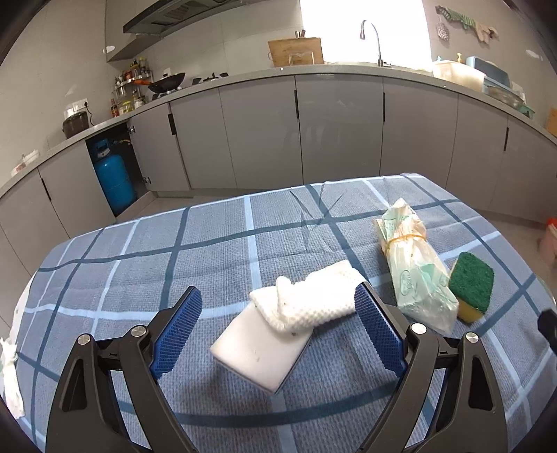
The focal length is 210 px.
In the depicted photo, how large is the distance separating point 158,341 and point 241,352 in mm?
74

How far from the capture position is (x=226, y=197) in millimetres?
1418

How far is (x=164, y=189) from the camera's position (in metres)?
1.53

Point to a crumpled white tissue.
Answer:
(9, 376)

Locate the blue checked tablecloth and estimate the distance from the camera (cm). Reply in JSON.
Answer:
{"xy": [174, 251], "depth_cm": 26.5}

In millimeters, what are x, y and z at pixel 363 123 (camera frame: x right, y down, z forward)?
(429, -512, 901)

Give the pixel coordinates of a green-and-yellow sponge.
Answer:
[472,289]

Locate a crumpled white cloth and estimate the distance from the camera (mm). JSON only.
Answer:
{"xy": [313, 300], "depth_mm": 137}

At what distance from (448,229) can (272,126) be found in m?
1.01

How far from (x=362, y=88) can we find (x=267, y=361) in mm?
1081

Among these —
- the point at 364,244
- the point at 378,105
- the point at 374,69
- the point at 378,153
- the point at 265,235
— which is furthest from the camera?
the point at 378,153

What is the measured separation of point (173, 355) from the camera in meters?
0.07

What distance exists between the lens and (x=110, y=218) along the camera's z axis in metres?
1.20

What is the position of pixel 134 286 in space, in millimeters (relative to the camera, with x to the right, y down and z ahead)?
(-175, 71, 218)

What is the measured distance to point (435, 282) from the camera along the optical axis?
0.13m

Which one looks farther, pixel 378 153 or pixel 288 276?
pixel 378 153

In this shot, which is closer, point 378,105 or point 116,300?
point 116,300

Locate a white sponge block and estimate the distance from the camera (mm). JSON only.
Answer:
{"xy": [258, 352], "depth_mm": 125}

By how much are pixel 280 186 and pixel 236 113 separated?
0.50 meters

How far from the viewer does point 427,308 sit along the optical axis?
0.12 m

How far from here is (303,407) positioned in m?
0.11

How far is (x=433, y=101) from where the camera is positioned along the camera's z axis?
2.272 feet
